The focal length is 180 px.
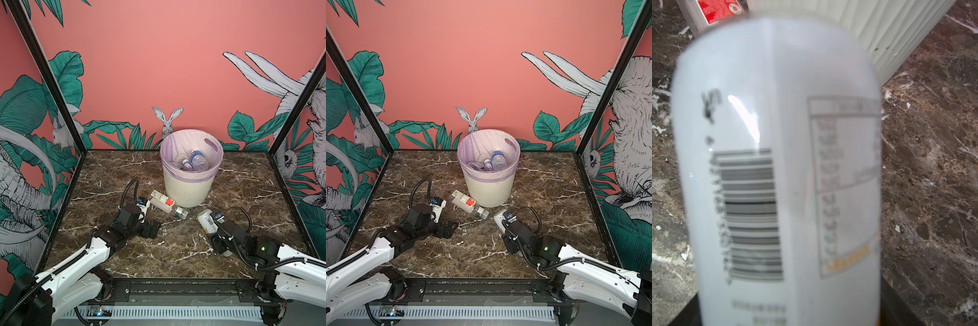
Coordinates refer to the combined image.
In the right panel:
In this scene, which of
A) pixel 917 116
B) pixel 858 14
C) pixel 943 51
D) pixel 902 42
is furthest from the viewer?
pixel 943 51

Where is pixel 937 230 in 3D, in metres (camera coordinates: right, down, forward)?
(0.139, 0.073, 0.226)

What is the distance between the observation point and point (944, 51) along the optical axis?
12.37 inches

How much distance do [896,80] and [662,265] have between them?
1.167 feet

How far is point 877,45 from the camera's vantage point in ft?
0.563

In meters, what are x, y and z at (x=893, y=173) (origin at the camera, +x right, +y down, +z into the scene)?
(0.094, 0.013, 0.237)

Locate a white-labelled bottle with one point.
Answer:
(775,169)

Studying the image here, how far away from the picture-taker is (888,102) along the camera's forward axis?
0.268 metres

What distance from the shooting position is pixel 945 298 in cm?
20.5

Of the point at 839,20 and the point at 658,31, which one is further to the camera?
the point at 658,31

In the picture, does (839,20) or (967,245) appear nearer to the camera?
(839,20)

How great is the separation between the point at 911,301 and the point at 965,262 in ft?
0.682

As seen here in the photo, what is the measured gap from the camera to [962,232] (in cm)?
23.1

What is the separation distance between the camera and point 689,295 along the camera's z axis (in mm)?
70

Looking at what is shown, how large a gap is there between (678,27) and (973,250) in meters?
0.463

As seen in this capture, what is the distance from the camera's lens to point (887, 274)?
0.086 metres

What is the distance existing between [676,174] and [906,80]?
32.5 cm

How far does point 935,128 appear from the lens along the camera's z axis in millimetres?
268
